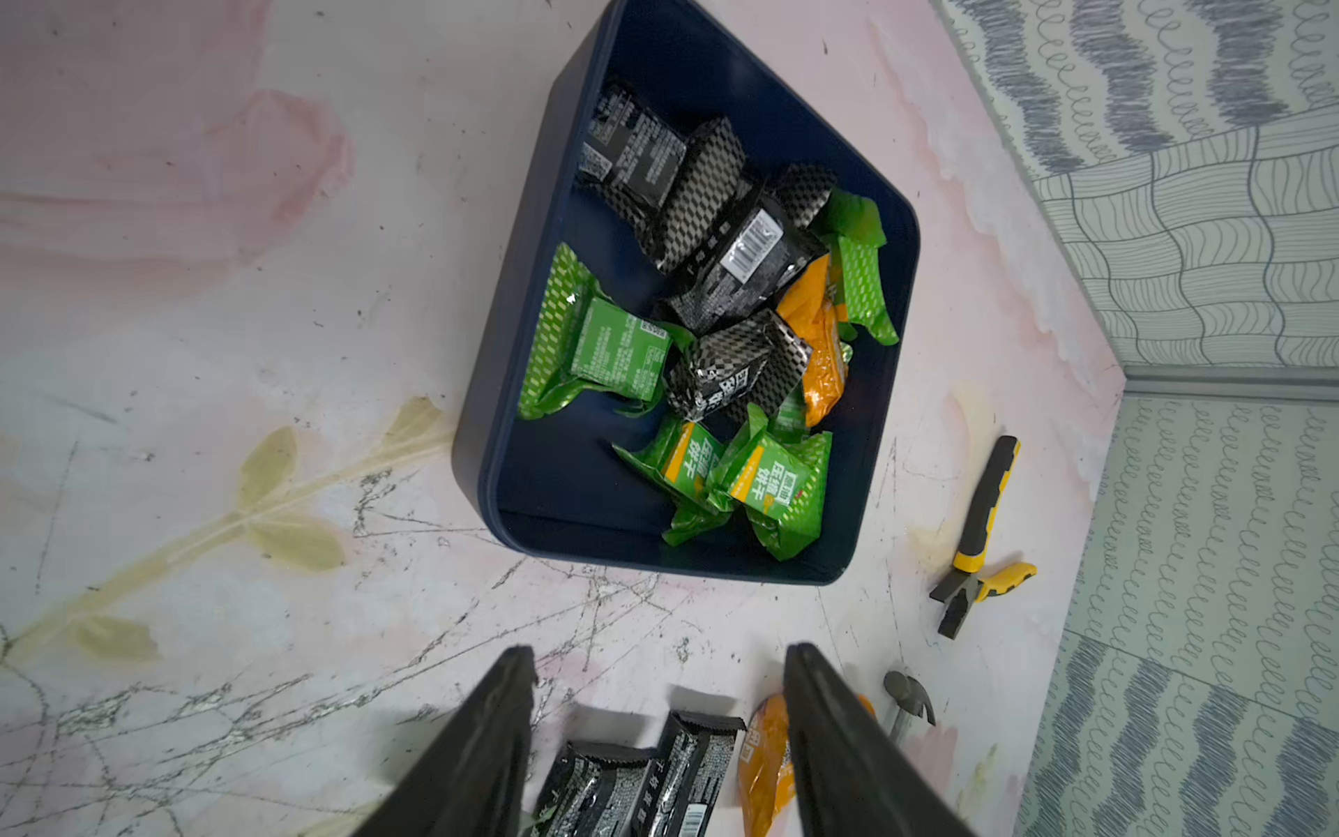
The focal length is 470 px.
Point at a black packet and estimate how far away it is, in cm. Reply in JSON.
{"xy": [597, 777], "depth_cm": 21.3}
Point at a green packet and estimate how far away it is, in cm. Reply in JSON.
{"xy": [681, 455], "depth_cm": 21.5}
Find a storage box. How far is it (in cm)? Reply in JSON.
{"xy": [560, 501], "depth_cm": 21.1}
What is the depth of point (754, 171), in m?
0.24
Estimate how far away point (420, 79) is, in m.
0.17
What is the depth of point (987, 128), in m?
0.38
